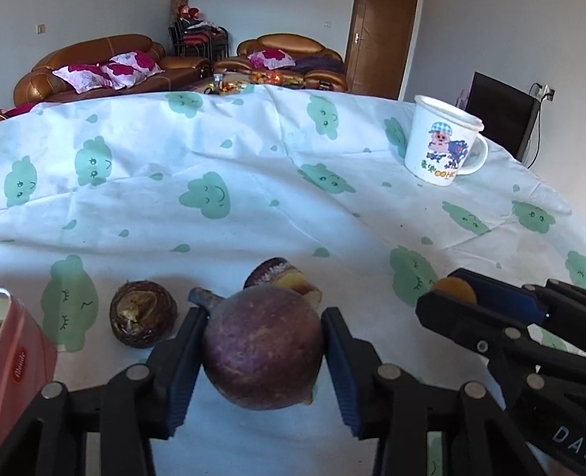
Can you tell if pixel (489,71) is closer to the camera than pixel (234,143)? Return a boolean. false
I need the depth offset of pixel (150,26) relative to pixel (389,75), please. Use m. -0.84 m
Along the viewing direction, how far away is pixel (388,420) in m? 0.06 m
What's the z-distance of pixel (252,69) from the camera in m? 2.90 m
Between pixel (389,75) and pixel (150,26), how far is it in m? 3.35 m
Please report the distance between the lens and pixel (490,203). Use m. 0.34 m
